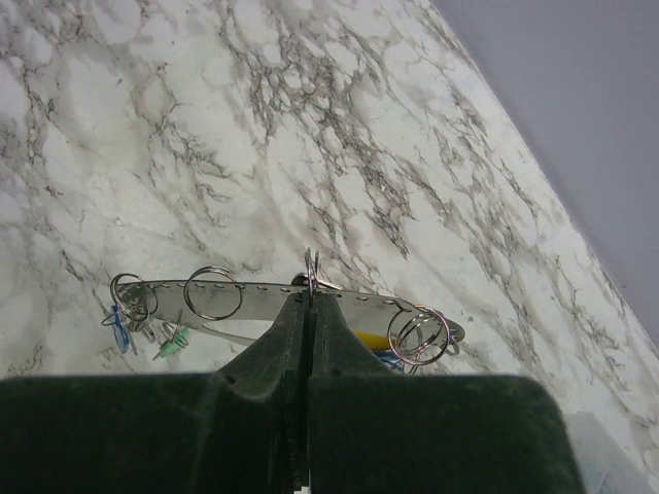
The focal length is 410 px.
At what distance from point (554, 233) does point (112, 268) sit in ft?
1.882

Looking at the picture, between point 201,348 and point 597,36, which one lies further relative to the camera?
point 597,36

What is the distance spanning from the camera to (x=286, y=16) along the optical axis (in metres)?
0.532

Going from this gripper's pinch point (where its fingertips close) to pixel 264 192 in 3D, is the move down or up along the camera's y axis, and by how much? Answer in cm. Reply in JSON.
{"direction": "up", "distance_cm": 7.9}

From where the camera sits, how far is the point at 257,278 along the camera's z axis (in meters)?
0.386

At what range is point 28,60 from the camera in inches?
14.72

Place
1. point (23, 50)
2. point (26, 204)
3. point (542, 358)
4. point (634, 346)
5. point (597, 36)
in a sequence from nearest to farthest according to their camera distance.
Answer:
point (26, 204), point (23, 50), point (542, 358), point (597, 36), point (634, 346)

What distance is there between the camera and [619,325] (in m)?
0.576

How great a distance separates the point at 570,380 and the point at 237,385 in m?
0.551

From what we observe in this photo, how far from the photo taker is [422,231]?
48.9cm

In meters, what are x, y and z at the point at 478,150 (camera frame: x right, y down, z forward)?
(0.213, -0.145, 0.589)

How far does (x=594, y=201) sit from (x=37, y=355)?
27.71 inches

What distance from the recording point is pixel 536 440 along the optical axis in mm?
29

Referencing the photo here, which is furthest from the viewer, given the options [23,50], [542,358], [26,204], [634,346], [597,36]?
[634,346]

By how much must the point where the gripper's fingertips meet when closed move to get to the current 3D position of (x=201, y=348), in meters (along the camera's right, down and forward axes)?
(-0.106, 0.064, 0.194)

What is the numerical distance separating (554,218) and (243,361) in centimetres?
63.3

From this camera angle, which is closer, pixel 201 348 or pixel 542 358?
pixel 201 348

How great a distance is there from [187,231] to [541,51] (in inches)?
22.35

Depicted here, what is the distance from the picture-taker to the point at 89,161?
0.363 meters

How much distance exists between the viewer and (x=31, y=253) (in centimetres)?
31.9

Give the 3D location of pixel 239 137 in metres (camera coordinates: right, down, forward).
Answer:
(-0.101, -0.122, 0.435)

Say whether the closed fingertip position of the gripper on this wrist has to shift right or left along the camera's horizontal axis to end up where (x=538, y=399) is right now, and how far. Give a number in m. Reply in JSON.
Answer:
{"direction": "right", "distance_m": 0.022}

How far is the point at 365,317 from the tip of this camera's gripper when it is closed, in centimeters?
2.9

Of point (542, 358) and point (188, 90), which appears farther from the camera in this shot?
point (542, 358)

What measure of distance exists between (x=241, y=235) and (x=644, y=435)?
0.565m

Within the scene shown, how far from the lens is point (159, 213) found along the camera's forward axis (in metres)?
0.371

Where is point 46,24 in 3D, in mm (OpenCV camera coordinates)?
(-282, -223, 394)
